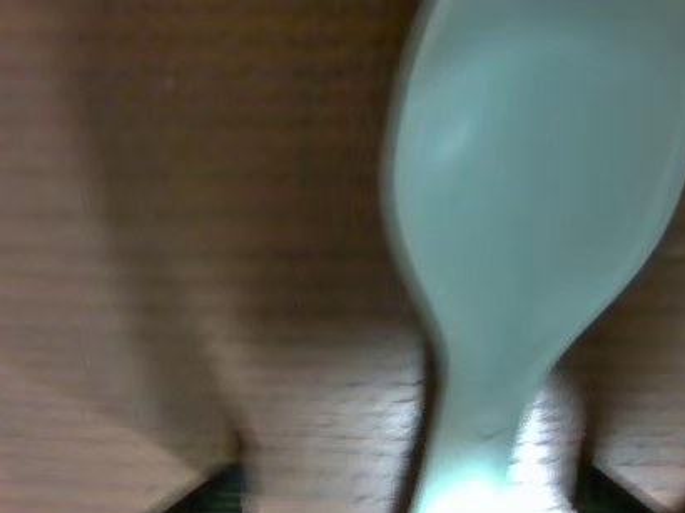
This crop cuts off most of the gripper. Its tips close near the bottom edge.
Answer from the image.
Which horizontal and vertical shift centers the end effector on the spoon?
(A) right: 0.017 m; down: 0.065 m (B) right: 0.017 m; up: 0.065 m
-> (B)
